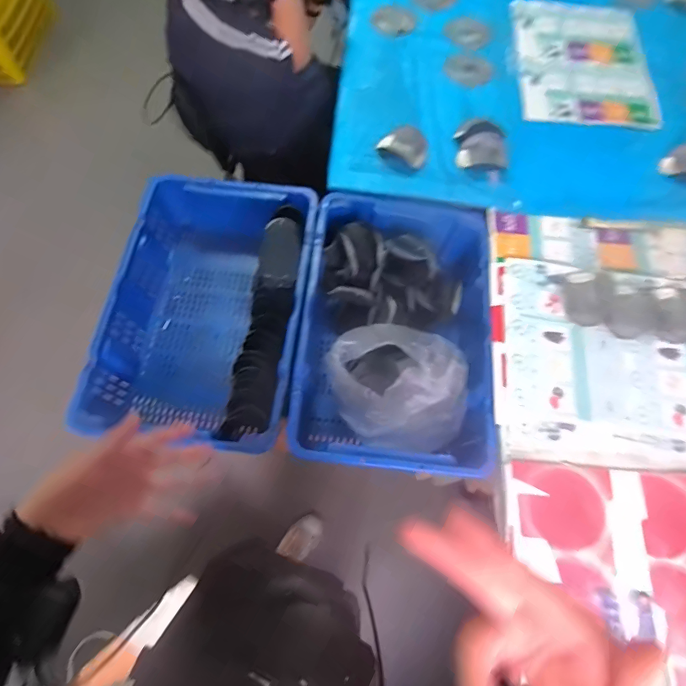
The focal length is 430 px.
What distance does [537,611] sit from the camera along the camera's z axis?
25.0cm

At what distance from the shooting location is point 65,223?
4.108 feet

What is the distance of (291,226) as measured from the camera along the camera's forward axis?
1.060 m

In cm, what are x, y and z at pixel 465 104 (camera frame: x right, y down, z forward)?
(35.7, -69.8, 127.3)

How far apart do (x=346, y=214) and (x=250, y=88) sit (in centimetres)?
54.8

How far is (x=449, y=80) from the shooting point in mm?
1319

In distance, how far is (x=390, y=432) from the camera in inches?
38.07

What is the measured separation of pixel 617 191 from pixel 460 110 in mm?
509

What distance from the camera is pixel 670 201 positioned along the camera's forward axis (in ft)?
3.964

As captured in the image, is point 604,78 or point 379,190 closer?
point 379,190

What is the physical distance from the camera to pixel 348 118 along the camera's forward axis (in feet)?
4.080

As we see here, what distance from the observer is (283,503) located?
2.048 m

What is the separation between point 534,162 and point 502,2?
2.447 feet

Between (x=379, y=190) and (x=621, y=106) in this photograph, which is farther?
(x=621, y=106)

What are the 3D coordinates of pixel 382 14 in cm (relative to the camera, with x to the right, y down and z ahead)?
(13.0, -108.7, 144.1)

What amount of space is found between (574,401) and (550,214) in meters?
0.538

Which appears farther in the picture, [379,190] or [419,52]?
[419,52]

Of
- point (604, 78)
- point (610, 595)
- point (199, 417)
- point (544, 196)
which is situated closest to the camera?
point (610, 595)

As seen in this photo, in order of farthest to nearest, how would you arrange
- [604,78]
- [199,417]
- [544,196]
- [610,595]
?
[604,78] > [544,196] > [199,417] > [610,595]

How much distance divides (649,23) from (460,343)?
143.2 cm

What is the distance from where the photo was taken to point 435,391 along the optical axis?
97.7 centimetres

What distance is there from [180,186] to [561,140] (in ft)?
3.579

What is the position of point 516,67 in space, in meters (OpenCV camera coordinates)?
(0.550, -0.873, 1.379)
